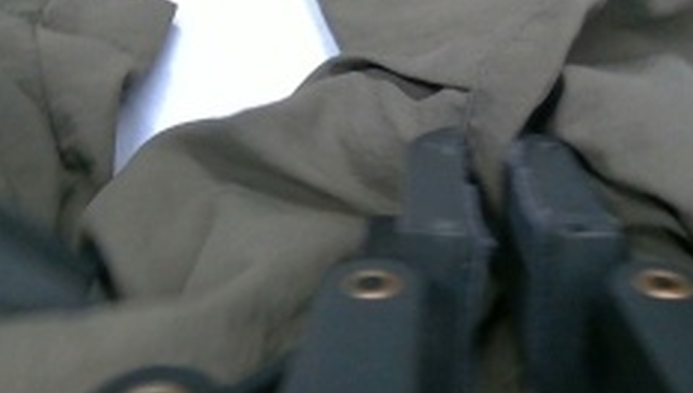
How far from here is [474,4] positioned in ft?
0.53

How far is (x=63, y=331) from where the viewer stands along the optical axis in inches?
4.52

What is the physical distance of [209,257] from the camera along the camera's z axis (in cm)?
11.9

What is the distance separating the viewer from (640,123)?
107 mm

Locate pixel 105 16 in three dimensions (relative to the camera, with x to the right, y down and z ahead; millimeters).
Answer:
(-59, -45, 165)

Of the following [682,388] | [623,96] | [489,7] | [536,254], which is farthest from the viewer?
[489,7]

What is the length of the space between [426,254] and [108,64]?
102 millimetres

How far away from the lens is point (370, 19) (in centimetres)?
16.6

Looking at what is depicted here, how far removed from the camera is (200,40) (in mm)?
171

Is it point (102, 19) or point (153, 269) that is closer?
point (153, 269)

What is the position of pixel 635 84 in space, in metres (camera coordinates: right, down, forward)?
(0.053, -0.020, 0.112)

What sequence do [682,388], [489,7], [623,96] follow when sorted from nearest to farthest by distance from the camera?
[682,388] < [623,96] < [489,7]

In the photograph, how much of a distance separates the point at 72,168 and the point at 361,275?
96 millimetres

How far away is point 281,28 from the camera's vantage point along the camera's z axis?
17.1 centimetres

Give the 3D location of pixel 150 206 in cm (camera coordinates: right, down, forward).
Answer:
(-3.5, 0.2, 12.3)

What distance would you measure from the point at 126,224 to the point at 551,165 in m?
0.08

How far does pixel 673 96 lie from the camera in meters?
0.11

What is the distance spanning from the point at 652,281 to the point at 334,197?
0.06 metres

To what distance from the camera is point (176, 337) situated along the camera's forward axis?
0.352 ft

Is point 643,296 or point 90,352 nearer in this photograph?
point 643,296

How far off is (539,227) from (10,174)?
107mm

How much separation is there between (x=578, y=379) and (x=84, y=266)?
3.65 inches
